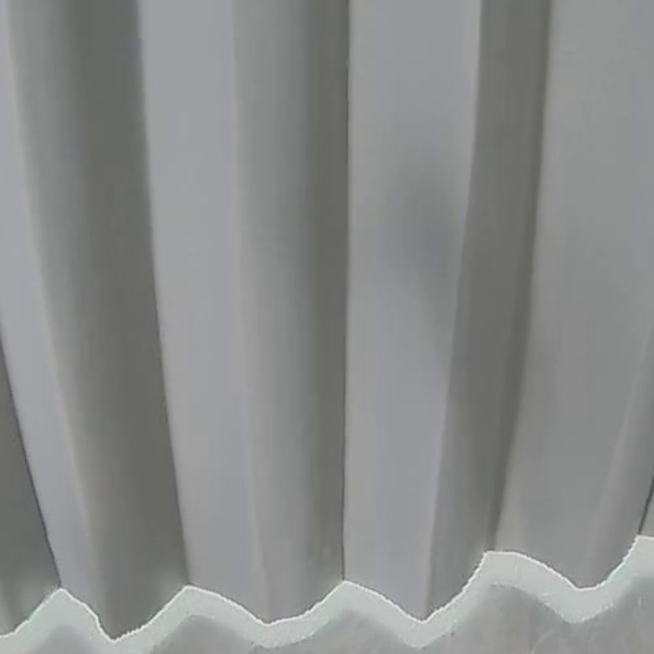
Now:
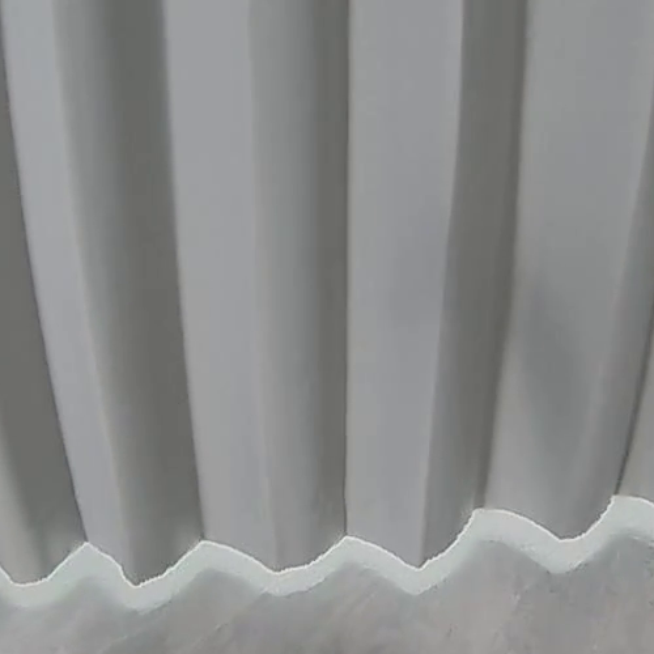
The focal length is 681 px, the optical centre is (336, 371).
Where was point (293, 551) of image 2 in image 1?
[286, 599]
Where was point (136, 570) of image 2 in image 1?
[114, 622]
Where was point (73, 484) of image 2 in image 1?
[44, 525]
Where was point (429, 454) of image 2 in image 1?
[438, 501]
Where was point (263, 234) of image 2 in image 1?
[250, 258]
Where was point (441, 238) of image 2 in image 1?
[454, 262]
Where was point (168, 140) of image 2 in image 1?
[141, 149]
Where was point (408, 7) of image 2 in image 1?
out of view
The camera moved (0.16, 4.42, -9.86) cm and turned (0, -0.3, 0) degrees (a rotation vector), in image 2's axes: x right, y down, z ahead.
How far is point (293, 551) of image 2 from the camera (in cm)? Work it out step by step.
Match in image 1: (286, 599)
Lens distortion: too large to triangulate
Estimated depth ≈ 95.9 cm
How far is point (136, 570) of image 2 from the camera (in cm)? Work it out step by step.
Match in image 1: (114, 622)
Lens distortion: too large to triangulate
Estimated depth ≈ 92.7 cm
